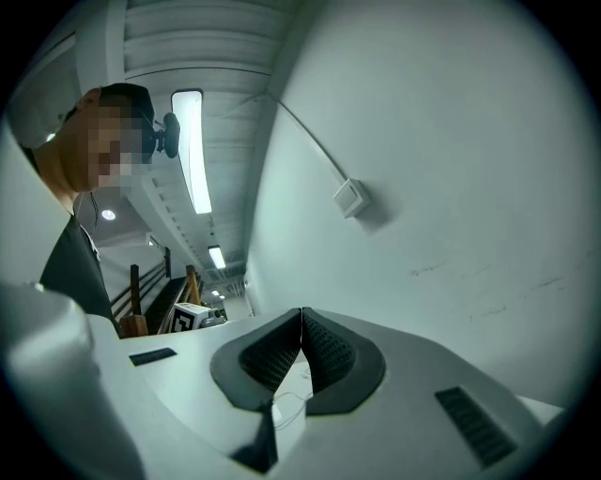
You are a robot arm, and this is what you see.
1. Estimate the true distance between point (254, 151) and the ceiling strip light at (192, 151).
0.65 m
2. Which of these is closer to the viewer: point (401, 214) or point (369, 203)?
point (401, 214)
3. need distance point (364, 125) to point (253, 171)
1.39 m
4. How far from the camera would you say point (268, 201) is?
1.15 m
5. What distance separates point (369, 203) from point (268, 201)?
0.92 m
